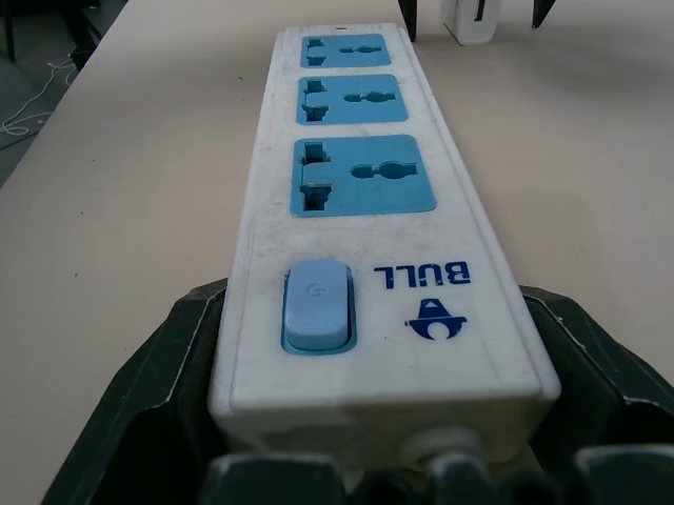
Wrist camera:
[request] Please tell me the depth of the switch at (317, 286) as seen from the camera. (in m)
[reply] Close to 0.071 m.
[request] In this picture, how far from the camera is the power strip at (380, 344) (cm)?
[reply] 6.7 cm from the camera.
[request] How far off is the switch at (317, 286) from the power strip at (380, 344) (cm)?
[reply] Around 1.4 cm.
